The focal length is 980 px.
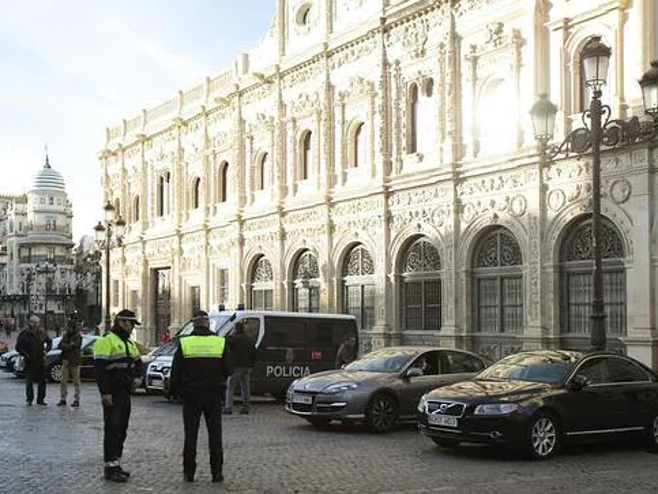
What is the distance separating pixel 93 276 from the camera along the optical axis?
79066mm

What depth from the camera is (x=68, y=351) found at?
19993mm

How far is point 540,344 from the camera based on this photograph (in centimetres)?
2432

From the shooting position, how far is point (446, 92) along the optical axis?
28.4 metres

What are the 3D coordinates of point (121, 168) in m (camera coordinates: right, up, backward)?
(-10.94, 4.14, -51.48)

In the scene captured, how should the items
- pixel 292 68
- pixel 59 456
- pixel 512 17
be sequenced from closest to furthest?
1. pixel 59 456
2. pixel 512 17
3. pixel 292 68

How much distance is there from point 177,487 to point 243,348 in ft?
26.9

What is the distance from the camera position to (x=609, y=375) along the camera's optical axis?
13.3 meters

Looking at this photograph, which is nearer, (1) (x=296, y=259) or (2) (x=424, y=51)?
(2) (x=424, y=51)

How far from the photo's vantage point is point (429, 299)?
2901cm

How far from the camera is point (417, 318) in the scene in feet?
96.7

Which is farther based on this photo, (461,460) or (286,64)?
(286,64)

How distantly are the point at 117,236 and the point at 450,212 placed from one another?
13.6m

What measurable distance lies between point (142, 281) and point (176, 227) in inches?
199

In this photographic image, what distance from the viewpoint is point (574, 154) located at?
77.3 ft

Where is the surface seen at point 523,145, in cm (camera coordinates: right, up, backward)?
(511, 266, -2571)

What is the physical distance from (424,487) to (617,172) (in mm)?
14427

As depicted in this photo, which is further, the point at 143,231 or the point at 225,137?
the point at 143,231

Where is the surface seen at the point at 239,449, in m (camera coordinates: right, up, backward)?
(-1.22, -2.73, -13.19)

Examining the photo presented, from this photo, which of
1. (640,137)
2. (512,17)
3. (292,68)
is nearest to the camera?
(640,137)

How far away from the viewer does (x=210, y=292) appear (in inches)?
1636

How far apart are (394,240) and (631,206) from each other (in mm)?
9295

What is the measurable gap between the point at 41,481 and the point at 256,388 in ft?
34.0
